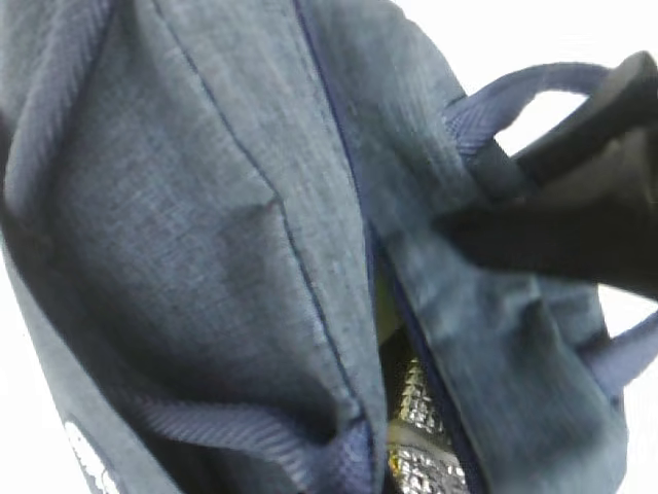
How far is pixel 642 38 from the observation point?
399 mm

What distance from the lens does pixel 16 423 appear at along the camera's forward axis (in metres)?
0.24

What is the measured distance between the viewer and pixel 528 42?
362 millimetres

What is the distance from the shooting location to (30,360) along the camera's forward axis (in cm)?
24.7

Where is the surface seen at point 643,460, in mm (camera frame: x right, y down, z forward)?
(227, 166, 368)

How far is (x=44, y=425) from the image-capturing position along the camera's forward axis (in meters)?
0.25

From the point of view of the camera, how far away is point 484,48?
0.35 m

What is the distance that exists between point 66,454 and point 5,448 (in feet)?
0.09

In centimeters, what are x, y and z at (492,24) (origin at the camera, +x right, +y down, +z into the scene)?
(11.4, -14.3, 35.3)

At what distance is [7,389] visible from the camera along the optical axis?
0.24 m

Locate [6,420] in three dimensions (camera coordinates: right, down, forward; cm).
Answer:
(-15.3, 9.0, 24.2)

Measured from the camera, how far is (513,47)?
356 mm

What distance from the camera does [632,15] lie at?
1.302 feet
